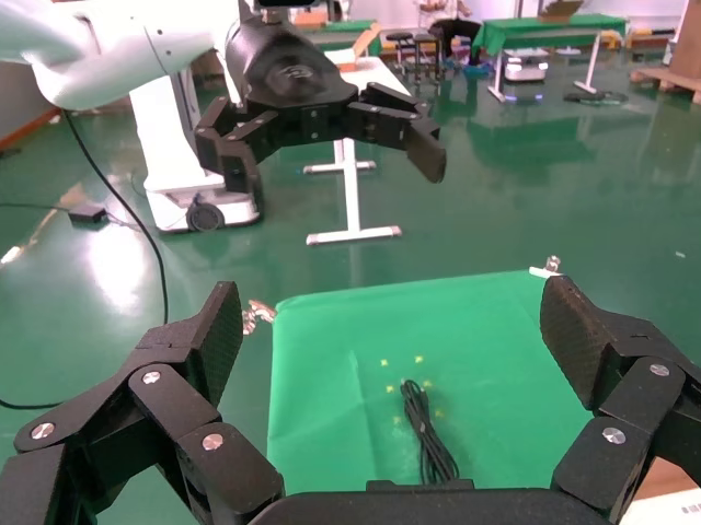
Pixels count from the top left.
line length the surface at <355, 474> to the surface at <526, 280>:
561 millimeters.
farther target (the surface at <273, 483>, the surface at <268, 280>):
The surface at <268, 280>.
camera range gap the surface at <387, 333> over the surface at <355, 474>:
235 millimeters.
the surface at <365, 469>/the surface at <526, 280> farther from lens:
The surface at <526, 280>.
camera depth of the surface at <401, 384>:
758 millimeters.
